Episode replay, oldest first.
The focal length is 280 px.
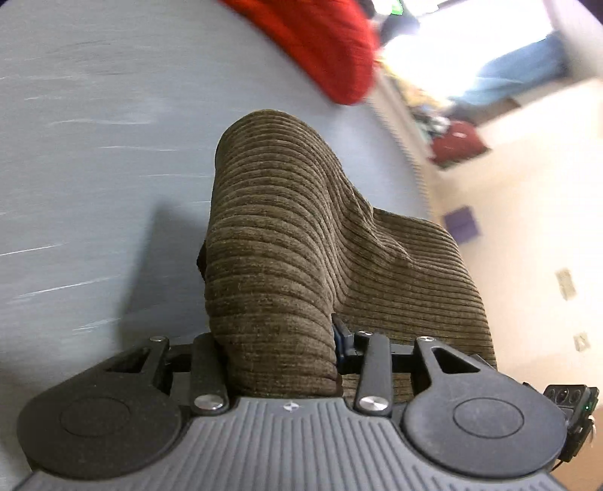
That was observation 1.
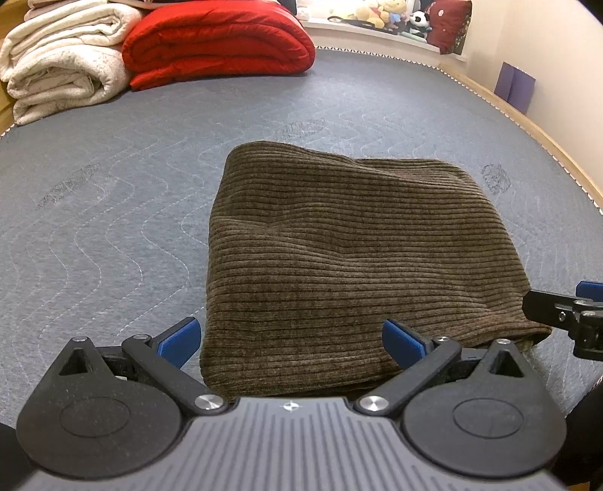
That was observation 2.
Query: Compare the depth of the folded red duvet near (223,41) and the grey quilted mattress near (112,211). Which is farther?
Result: folded red duvet
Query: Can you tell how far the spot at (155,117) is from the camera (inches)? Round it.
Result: 21
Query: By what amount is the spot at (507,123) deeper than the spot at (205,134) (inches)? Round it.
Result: 12
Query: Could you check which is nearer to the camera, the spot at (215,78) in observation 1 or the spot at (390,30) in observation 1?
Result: spot at (215,78) in observation 1
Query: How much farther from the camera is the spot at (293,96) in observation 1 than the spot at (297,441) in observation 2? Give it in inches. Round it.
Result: 20
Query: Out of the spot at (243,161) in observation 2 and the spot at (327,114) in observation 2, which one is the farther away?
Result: spot at (327,114) in observation 2
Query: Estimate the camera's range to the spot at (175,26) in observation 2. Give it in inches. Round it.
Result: 21
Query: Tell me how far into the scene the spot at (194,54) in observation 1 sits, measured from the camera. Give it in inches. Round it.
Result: 14
